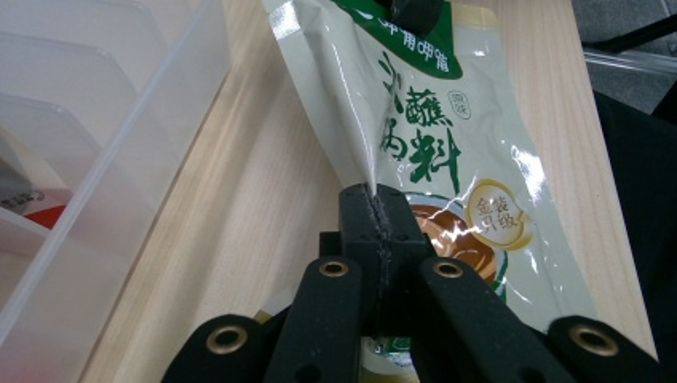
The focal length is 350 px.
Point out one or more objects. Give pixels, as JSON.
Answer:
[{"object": "clear plastic tray", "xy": [120, 160]}]

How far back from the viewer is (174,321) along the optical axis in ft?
0.420

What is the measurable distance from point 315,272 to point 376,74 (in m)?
0.081

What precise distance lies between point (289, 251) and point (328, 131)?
56 mm

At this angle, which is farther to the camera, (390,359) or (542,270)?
(542,270)

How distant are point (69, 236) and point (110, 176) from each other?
0.073 ft

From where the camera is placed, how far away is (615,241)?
148mm

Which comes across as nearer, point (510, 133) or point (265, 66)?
point (510, 133)

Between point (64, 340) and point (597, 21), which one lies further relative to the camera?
point (597, 21)

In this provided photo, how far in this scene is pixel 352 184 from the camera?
11.4cm

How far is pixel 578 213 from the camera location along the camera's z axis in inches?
6.07

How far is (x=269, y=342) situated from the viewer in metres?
0.059

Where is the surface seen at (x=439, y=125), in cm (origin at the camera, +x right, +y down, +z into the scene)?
(4.1, -2.7, 14.0)

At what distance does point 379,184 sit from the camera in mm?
102

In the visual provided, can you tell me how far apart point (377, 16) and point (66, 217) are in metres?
0.135

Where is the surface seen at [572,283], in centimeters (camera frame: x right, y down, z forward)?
(9.4, 3.7, 13.8)

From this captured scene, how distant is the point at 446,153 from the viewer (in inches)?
5.17

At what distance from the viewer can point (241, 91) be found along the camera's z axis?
0.185 meters
